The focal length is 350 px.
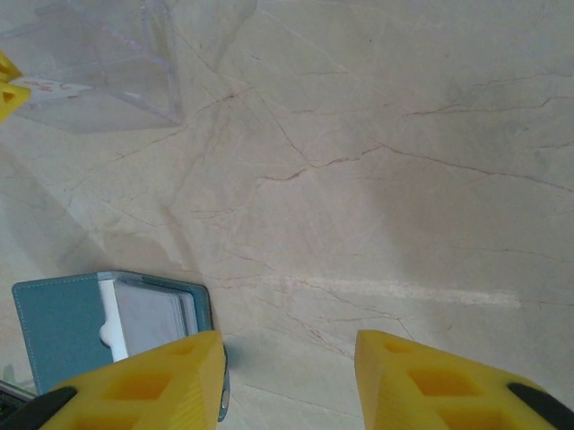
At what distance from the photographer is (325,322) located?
197 millimetres

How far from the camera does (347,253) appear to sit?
180 mm

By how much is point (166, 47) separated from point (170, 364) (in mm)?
181

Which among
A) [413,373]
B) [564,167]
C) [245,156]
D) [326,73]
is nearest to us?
[413,373]

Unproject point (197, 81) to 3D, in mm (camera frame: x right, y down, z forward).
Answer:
(-47, -74, 192)

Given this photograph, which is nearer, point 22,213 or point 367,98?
point 367,98

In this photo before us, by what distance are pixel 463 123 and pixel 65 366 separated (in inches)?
12.34

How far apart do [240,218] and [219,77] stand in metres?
0.077

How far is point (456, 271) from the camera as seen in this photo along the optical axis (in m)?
0.158

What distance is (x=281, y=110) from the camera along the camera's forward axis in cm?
17.6

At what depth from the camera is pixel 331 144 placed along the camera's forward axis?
169 mm

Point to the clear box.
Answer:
[99,72]

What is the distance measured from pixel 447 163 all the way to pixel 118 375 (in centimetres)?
14.0

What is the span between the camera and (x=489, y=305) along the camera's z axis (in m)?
0.156

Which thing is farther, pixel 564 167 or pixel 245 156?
pixel 245 156

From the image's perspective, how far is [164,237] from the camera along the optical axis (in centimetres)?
23.7

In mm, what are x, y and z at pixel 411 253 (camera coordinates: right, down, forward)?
(60, 17, 166)

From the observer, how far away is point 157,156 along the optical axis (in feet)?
0.722
